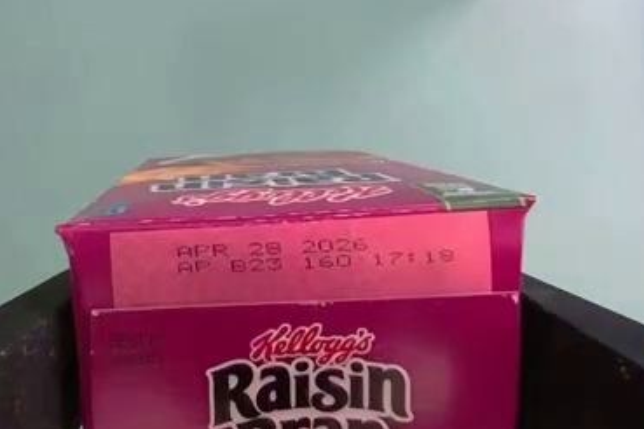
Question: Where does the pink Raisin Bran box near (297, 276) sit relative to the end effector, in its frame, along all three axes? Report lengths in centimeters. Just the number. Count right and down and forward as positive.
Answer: -0.3, -1.3, -1.8

